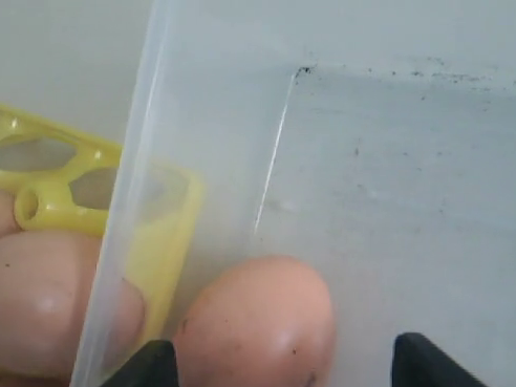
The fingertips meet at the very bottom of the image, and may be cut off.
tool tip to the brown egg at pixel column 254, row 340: 1.1 centimeters
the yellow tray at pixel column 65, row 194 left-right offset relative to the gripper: 6.9 centimeters left
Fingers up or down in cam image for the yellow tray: up
